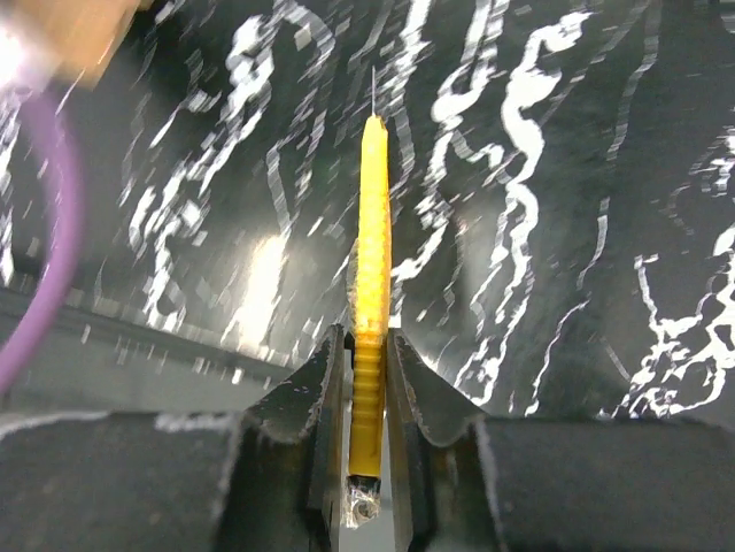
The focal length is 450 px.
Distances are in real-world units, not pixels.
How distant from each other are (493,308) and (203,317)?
0.619ft

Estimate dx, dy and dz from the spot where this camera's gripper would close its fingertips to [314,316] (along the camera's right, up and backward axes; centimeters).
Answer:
(-3.6, -0.4, -14.2)

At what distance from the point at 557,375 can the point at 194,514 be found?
279mm

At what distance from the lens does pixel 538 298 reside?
0.271m

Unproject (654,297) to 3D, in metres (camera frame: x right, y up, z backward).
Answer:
(0.166, -0.010, -0.263)

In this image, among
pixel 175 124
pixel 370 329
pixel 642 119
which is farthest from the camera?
pixel 175 124

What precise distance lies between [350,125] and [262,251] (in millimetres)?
96

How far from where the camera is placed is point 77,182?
0.301 m

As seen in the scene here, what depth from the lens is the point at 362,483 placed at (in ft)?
0.379

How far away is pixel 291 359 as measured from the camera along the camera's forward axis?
296 millimetres

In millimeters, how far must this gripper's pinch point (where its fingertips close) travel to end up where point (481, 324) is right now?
146

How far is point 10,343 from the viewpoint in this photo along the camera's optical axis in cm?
32.0

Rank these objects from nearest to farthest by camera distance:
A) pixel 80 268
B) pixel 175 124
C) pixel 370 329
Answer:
pixel 370 329 < pixel 175 124 < pixel 80 268

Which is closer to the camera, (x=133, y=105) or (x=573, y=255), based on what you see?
(x=573, y=255)

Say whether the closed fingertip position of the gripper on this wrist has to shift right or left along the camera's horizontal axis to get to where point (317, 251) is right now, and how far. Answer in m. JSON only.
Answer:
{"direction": "left", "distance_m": 0.033}

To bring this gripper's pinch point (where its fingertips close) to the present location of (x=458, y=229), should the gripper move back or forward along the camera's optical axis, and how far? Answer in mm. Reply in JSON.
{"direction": "forward", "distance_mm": 123}

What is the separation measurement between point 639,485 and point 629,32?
294 millimetres

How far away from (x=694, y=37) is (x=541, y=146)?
0.097 metres

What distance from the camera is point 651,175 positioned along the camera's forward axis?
10.05 inches

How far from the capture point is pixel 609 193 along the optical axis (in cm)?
25.9

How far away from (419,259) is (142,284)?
187 mm

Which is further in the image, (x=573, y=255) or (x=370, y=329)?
(x=573, y=255)

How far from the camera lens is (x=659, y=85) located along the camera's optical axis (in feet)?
0.818

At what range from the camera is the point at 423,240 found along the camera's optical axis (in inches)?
10.88

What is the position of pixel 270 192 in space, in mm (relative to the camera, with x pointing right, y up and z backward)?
(-64, 56, -285)

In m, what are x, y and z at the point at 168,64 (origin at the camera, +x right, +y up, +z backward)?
(-0.130, 0.137, -0.284)
